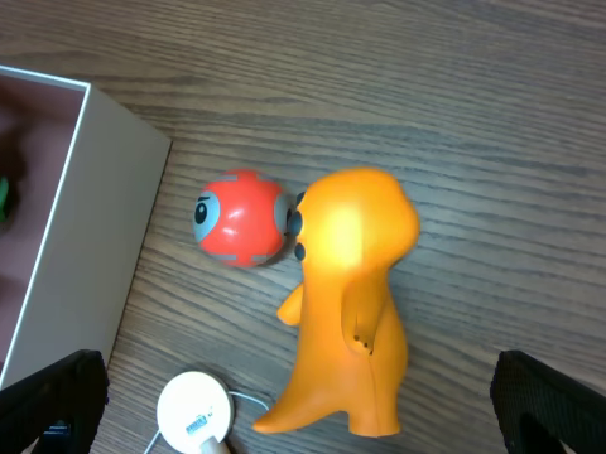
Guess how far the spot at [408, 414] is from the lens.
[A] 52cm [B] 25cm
B
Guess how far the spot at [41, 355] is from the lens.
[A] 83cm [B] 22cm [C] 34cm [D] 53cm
B
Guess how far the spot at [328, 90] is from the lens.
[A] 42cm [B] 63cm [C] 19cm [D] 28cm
D
